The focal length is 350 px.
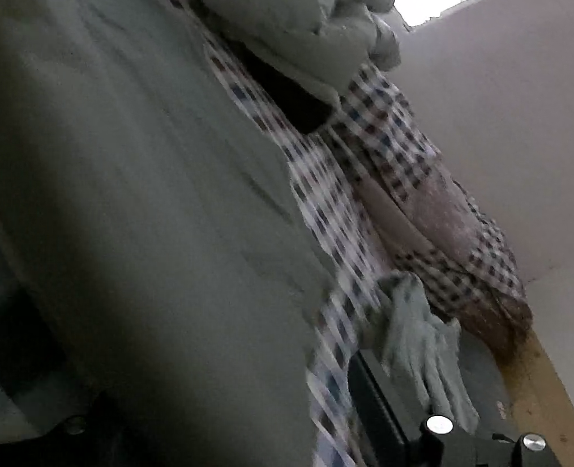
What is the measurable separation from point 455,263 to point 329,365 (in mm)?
688

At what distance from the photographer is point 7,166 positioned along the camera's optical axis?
0.068 meters

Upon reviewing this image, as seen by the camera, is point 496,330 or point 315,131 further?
point 496,330

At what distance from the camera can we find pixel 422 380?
308 millimetres

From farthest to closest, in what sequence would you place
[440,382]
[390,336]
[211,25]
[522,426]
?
[522,426] > [211,25] > [390,336] > [440,382]

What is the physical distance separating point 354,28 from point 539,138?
1104 mm

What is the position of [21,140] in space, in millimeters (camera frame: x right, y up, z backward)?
(-66, 26, -68)

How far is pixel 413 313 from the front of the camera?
0.397m

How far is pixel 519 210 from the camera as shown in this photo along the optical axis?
4.037 ft

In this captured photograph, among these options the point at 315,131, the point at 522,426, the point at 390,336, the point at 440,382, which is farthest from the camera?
the point at 522,426

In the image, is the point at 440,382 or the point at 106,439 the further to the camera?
the point at 440,382

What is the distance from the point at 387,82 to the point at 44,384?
0.912 meters

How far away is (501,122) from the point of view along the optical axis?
44.95 inches

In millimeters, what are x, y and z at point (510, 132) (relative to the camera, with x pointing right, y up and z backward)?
(895, 420, -1143)

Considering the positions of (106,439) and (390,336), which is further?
(390,336)

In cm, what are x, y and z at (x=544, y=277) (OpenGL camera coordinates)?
(118.6, -16.5, -126.6)

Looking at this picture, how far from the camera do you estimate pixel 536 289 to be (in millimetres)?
1246

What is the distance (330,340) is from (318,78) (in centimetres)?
42.3

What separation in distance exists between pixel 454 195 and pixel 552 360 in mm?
700

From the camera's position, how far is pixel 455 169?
123.9 centimetres

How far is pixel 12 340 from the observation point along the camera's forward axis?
0.234 ft

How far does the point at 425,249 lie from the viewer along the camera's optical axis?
851 mm

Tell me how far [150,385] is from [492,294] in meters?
1.020
